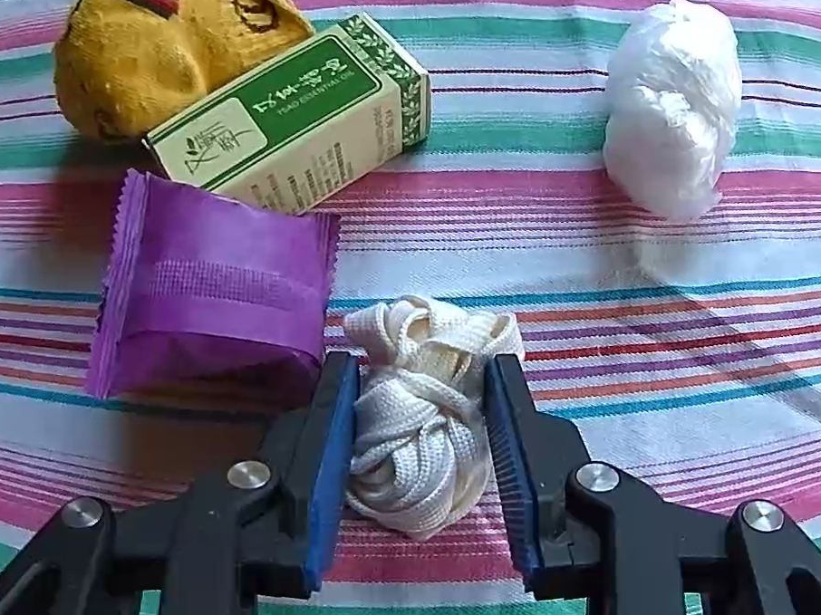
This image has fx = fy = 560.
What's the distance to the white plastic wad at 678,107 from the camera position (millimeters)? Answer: About 130 millimeters
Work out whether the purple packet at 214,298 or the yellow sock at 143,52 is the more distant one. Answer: The yellow sock
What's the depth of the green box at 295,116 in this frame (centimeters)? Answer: About 13.4 centimeters
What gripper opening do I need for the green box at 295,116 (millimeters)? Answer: About 41 millimeters
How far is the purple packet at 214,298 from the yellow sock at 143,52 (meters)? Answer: About 0.072 meters
